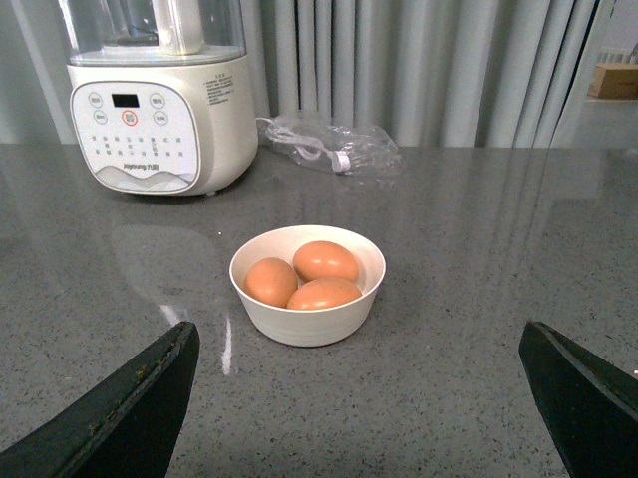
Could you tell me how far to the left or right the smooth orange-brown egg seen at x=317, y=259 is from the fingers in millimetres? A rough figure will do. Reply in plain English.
Roughly 11 millimetres to the left for the smooth orange-brown egg seen at x=317, y=259.
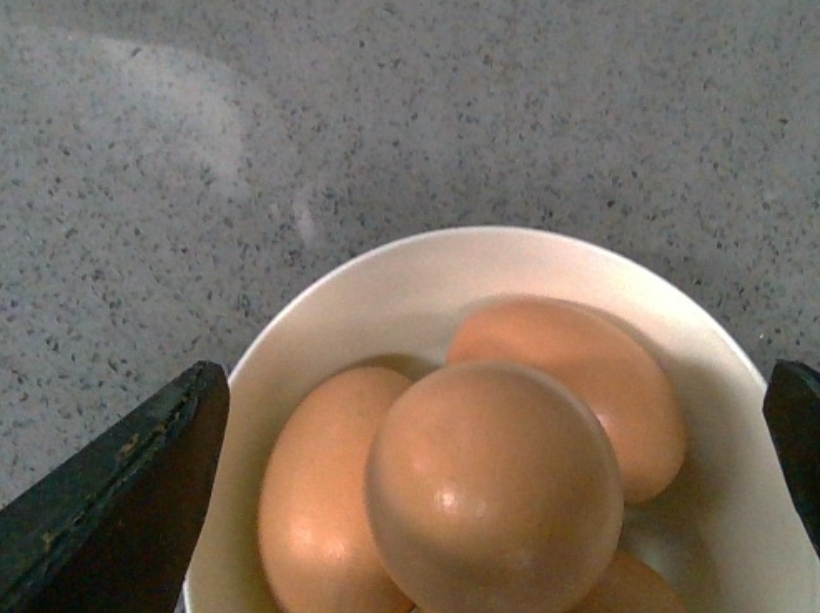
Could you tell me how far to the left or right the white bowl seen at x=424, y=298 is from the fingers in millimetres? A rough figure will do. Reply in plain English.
Roughly 10 millimetres to the left for the white bowl seen at x=424, y=298.
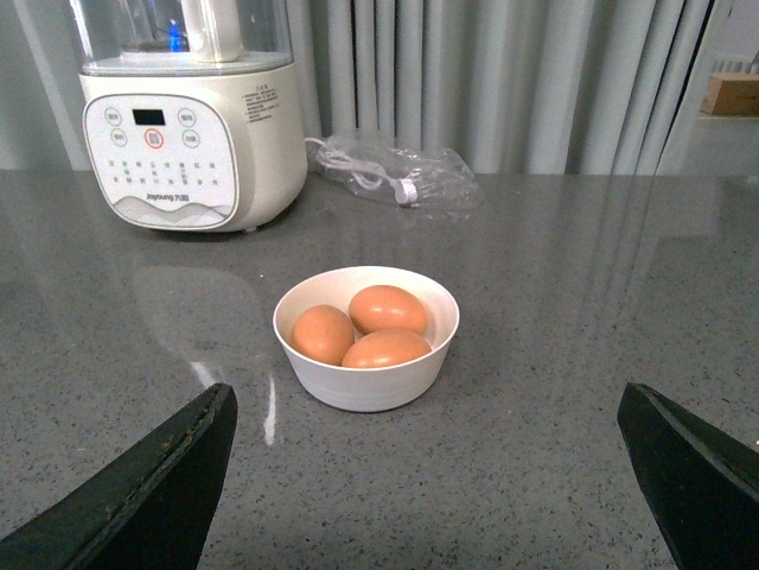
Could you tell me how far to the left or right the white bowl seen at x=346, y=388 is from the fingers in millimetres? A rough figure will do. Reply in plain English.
Roughly 28 millimetres to the left for the white bowl.
